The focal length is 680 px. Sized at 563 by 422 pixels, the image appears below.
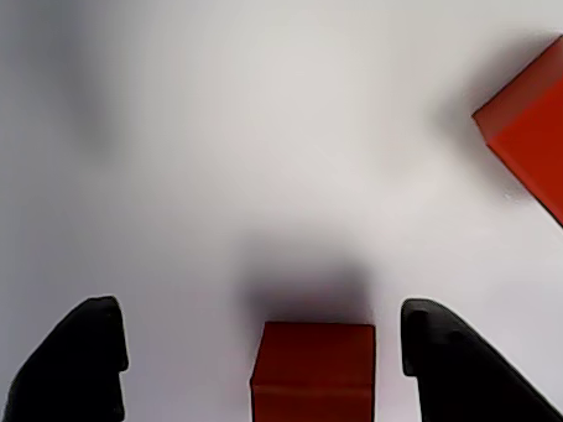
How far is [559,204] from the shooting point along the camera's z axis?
9.0 centimetres

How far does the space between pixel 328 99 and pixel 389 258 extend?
30 millimetres

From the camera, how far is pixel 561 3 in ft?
0.34

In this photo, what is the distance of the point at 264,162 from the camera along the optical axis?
4.71 inches

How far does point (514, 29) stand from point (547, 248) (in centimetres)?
4.0

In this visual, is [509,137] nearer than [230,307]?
Yes

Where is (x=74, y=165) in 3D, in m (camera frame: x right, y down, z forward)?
(-0.040, -0.008, 0.125)

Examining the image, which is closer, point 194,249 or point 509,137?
point 509,137

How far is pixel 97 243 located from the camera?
12.9 cm

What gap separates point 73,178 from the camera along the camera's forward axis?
0.413ft

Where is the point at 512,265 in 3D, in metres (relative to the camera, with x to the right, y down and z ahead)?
(0.042, 0.010, 0.118)

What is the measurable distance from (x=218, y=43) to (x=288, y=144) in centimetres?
2.2

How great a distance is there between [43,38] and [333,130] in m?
0.06

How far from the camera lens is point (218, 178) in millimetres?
122

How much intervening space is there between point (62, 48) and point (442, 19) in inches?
2.74

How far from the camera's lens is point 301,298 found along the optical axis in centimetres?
12.5

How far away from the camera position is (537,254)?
0.12m

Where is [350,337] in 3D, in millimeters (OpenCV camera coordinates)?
(12, 23, 121)

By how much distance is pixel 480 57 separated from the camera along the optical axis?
0.358 feet

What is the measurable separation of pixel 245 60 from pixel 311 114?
0.58 inches

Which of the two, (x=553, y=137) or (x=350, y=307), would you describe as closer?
(x=553, y=137)
